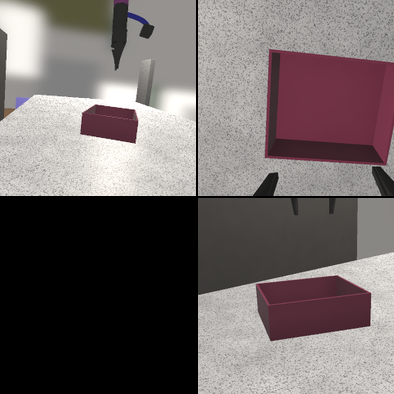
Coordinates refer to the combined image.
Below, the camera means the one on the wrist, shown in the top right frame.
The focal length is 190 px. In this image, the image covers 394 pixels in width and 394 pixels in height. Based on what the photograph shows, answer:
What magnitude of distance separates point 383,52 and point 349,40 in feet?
0.183

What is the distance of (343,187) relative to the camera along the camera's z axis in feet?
1.062

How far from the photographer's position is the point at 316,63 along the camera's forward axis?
0.280 metres

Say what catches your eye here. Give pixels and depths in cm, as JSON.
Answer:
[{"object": "bin", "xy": [331, 108], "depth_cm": 29.2}]

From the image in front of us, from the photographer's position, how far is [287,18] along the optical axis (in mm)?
274

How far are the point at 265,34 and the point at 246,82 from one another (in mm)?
78

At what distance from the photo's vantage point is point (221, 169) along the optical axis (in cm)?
33.7

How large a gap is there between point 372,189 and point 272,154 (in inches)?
7.81

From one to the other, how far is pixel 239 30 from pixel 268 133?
0.154m

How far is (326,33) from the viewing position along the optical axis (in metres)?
0.272

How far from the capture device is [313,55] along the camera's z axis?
22.5 centimetres

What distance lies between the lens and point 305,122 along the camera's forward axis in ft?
0.990

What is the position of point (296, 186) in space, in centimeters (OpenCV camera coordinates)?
(0.2, 15.6, 33.2)

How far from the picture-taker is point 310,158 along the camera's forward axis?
0.837 ft

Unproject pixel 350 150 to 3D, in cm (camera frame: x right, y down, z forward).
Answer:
(8.4, 8.2, 27.9)
